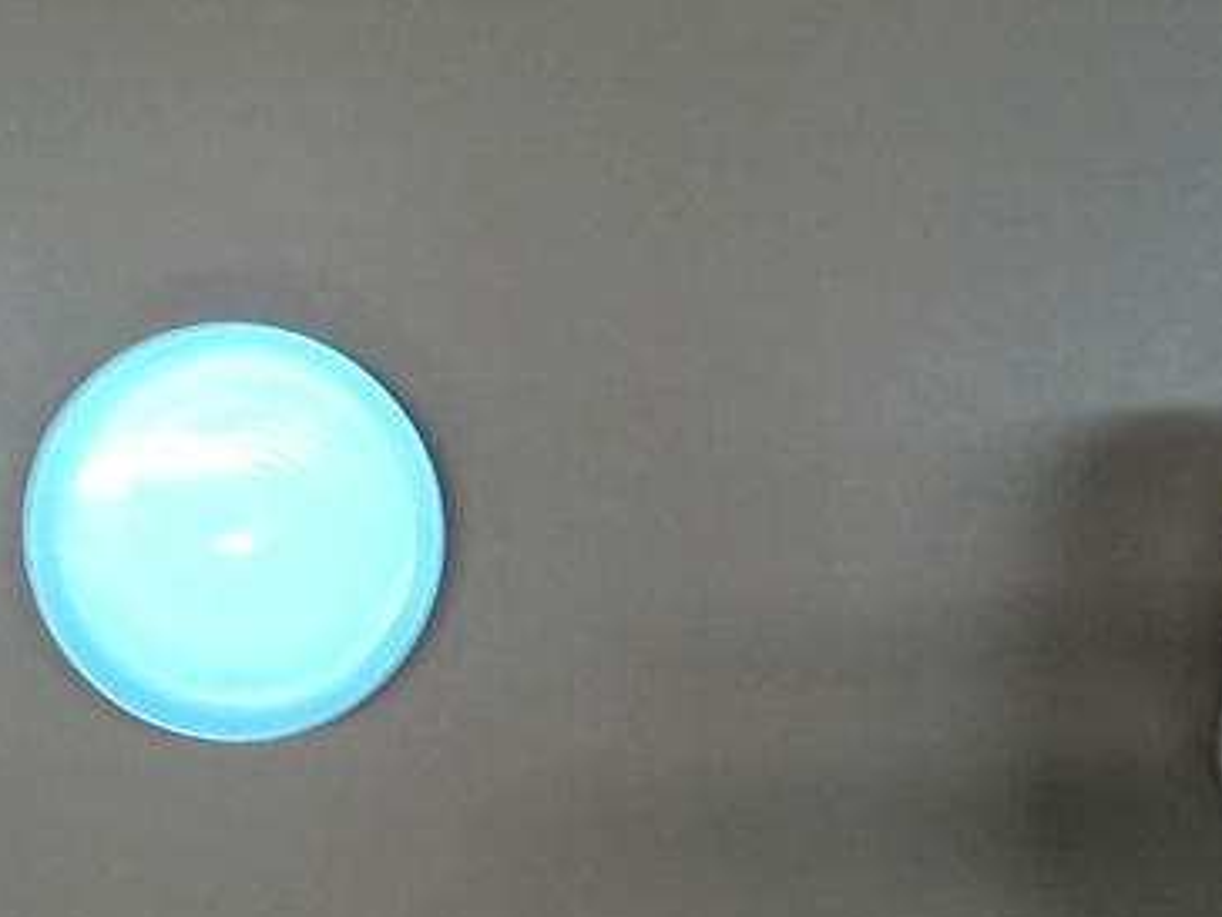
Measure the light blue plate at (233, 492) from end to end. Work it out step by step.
Real size ≈ 18.8 cm
Endpoints: (85, 384), (384, 683)
Size in the image = √((384 - 85)² + (683 - 384)²) = 423 px
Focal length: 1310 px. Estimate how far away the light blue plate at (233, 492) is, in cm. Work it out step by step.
Depth = focal length × real size / size in the image = 1310 × 18.8 / 423 = 58.2 cm
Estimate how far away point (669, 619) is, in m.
0.603
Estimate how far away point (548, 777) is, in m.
0.605
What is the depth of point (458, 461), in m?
0.599
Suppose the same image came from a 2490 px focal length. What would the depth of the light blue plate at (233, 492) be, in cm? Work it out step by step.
Depth = focal length × real size / size in the image = 2490 × 18.8 / 423 = 110.7 cm
